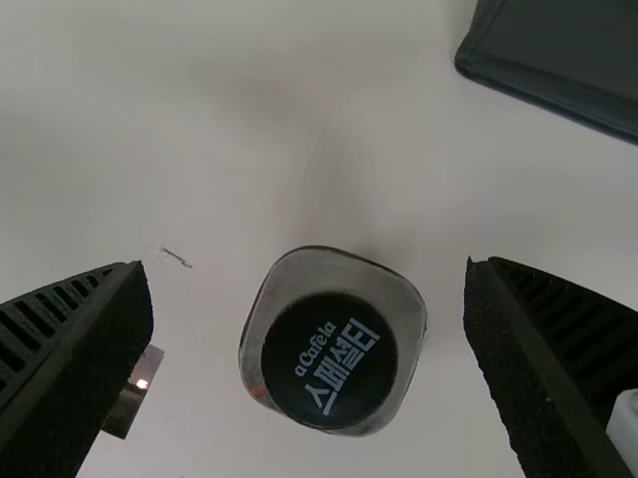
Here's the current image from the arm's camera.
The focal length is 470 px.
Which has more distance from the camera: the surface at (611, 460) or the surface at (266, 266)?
the surface at (266, 266)
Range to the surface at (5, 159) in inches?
12 inches
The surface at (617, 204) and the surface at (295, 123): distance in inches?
8 inches
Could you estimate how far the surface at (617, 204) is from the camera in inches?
12 inches
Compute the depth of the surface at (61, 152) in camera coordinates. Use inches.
12 inches
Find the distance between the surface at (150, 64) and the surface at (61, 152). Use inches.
3 inches
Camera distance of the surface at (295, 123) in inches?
12 inches
